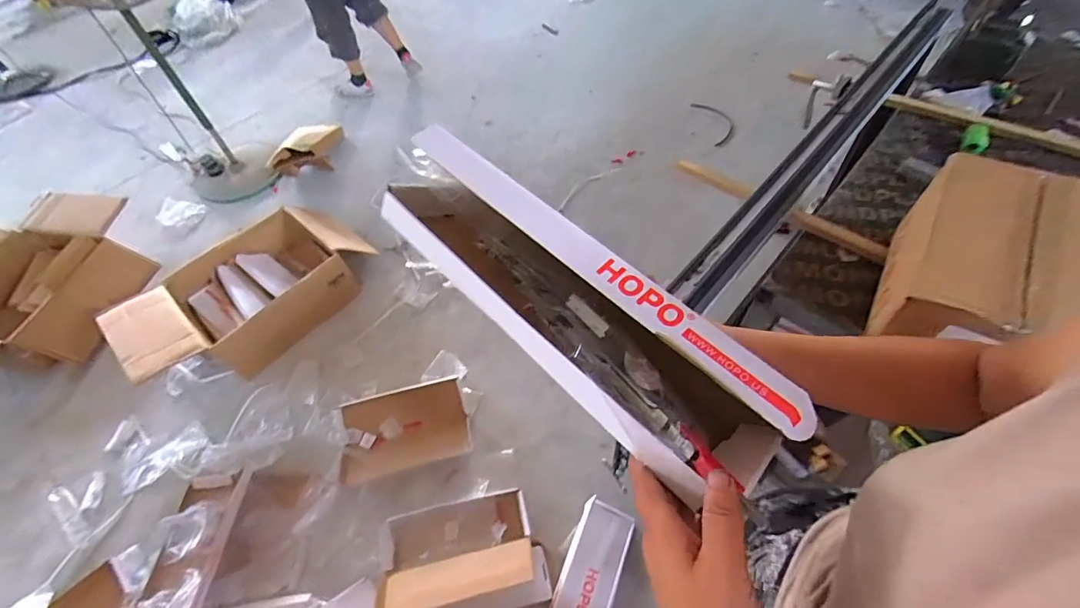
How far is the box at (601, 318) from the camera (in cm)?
39.3
